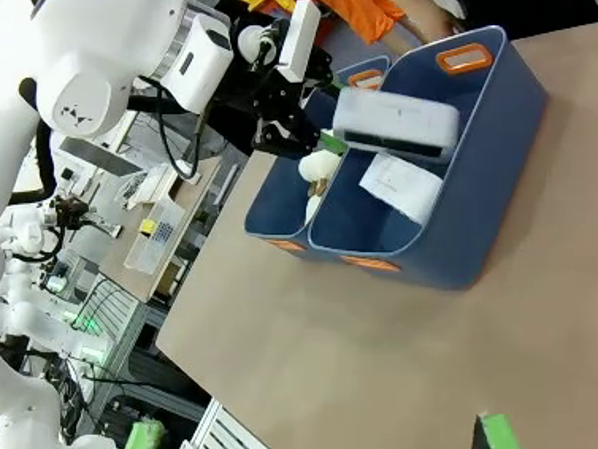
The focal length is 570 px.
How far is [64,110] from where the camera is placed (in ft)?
1.64

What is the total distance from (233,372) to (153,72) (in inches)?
19.22

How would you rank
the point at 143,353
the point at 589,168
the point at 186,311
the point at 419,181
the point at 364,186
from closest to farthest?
the point at 589,168, the point at 419,181, the point at 364,186, the point at 186,311, the point at 143,353

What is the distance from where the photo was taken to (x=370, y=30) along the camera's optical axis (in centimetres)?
227.8

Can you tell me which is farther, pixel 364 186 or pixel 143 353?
pixel 143 353

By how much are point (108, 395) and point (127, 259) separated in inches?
22.81

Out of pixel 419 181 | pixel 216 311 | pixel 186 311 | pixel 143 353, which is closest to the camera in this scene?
pixel 419 181

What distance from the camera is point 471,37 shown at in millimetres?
603

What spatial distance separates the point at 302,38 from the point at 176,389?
196.6cm

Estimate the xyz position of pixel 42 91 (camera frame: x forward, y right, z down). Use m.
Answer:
(0.504, -0.242, -0.131)

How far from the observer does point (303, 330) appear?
2.449 ft

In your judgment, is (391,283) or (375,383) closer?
(375,383)

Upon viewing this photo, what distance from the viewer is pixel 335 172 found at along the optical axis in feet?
2.22

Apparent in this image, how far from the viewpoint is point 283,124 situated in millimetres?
590

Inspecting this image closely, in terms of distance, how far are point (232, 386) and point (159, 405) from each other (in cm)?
137.0

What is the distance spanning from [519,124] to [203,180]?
168.3 centimetres

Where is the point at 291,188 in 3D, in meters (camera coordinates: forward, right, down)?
(0.866, -0.012, -0.055)

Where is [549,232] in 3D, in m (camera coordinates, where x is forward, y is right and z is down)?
(0.496, 0.229, 0.004)

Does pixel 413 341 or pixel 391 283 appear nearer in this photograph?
pixel 413 341

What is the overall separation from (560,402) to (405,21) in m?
2.24

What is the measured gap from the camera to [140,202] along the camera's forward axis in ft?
8.79

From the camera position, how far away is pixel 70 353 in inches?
82.16

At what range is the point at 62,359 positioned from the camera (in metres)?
2.13
